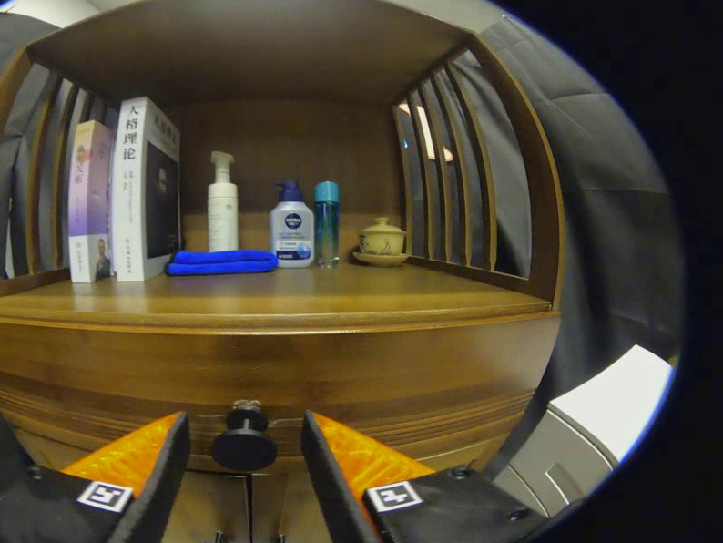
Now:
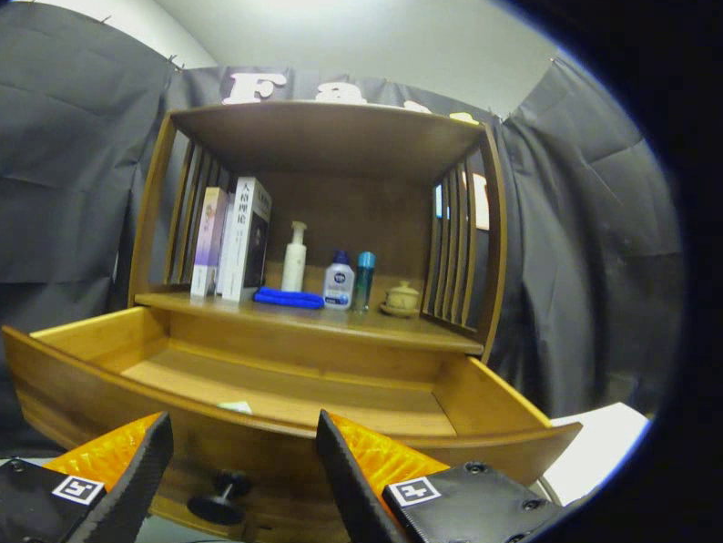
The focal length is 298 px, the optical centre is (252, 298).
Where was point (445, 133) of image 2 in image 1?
[416, 31]
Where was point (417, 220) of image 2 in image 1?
[381, 143]
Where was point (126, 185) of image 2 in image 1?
[10, 162]
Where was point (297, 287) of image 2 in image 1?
[232, 243]
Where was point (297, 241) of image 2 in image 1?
[222, 179]
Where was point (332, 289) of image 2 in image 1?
[285, 238]
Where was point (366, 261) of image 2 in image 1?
[326, 194]
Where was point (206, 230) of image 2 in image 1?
[78, 181]
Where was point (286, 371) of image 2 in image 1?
hidden
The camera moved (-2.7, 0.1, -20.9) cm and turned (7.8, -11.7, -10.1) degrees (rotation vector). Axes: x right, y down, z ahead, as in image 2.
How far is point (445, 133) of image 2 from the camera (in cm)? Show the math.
Same point in image 1: (416, 31)
Lens distortion: too large to triangulate
Depth by eye ≈ 35.4 cm
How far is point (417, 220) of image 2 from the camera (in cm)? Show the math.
Same point in image 1: (381, 143)
Lens distortion: too large to triangulate
Depth by eye ≈ 65.2 cm
